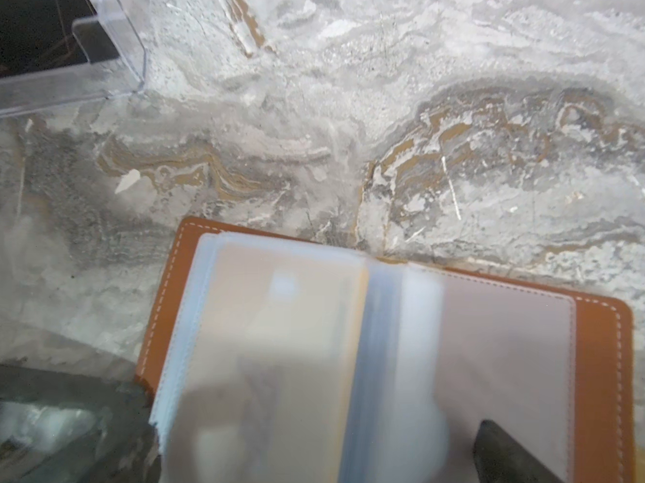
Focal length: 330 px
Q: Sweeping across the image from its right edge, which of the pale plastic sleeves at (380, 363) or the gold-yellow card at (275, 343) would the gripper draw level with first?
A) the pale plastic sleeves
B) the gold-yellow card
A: A)
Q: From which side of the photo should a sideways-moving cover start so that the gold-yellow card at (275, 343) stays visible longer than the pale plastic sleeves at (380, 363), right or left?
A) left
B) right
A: B)
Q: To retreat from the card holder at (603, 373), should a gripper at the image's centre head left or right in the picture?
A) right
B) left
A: B)
